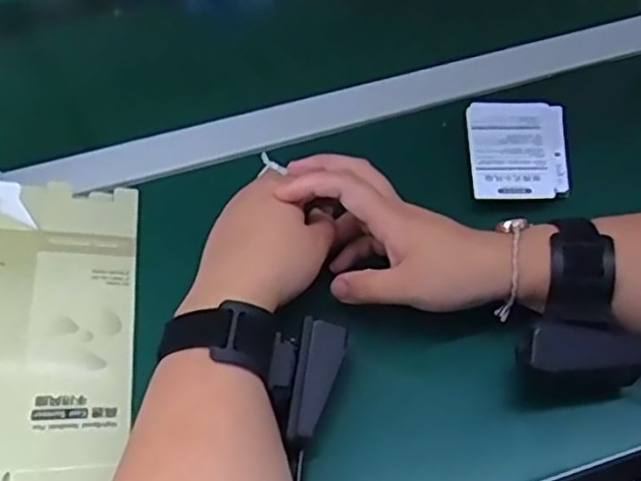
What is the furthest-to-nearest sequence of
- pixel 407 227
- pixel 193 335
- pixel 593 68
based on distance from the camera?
pixel 593 68 → pixel 407 227 → pixel 193 335

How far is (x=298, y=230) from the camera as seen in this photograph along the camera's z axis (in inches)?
15.17

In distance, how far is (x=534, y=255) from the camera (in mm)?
367

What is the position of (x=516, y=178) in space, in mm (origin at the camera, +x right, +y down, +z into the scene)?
(137, -43, 453)

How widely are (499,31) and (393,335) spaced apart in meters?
1.063

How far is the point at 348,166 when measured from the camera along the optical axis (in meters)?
0.414

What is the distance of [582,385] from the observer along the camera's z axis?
352 millimetres

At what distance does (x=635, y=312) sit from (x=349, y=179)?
0.179 metres

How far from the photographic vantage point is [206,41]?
0.992 metres

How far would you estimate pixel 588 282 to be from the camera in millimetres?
348

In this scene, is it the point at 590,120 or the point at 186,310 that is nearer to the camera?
the point at 186,310

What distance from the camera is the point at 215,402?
1.060 feet

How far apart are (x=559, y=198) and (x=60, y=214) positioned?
34.7 cm

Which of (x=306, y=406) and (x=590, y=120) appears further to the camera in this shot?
(x=590, y=120)

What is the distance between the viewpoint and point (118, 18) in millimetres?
940

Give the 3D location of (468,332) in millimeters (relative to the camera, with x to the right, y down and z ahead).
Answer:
(92, 57, 399)

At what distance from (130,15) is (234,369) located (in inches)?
28.98

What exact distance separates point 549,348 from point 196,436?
187mm

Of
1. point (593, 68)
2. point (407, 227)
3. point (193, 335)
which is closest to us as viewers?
point (193, 335)

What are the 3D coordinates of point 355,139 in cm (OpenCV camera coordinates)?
(2.8, -7.6, 50.7)

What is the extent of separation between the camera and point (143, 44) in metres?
0.966

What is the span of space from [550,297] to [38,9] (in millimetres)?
804

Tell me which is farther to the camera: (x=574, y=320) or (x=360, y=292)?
(x=360, y=292)
